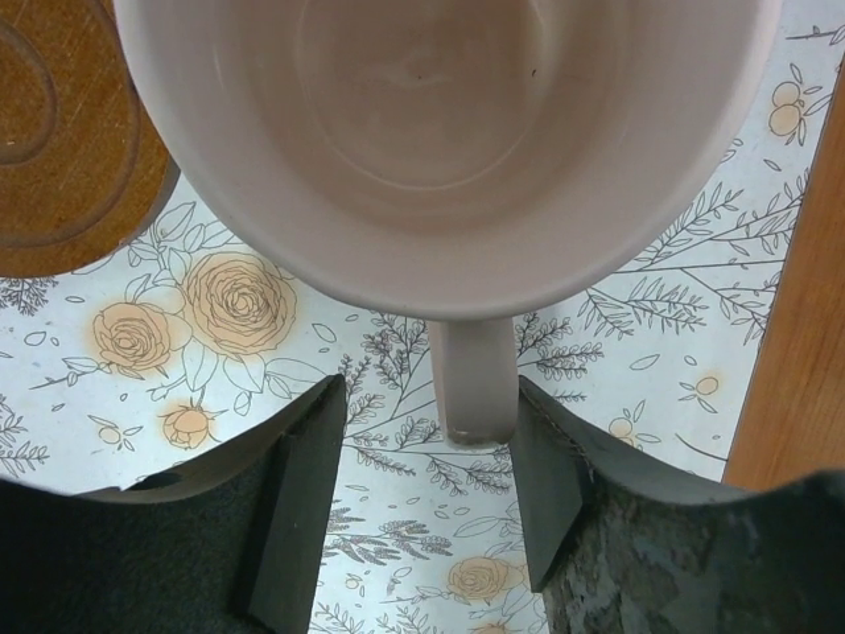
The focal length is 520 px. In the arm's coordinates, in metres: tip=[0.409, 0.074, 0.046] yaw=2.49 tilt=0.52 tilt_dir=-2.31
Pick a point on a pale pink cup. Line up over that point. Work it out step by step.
Pale pink cup: at (446, 161)
Going straight down, the gripper lands at: (420, 336)
Error right in the picture ~ 0.008 m
Error up in the picture ~ 0.061 m
Picture right, in the arm's axes = (cos(yaw), sin(yaw)) = (cos(2.49), sin(2.49)) = (-0.795, 0.606)
Picture up, in the arm's axes = (-sin(yaw), cos(yaw)) = (-0.606, -0.795)
Move = error right * picture right + error up * picture up = 0.008 * (-0.795, 0.606) + 0.061 * (-0.606, -0.795) = (-0.043, -0.044) m
New position = tip + move = (0.409, 0.074) + (-0.043, -0.044) = (0.366, 0.030) m
Distance to move = sqrt((-0.043)**2 + (-0.044)**2) = 0.062 m
Lined up before the move (within 0.02 m)? 0.062 >= 0.02, so no
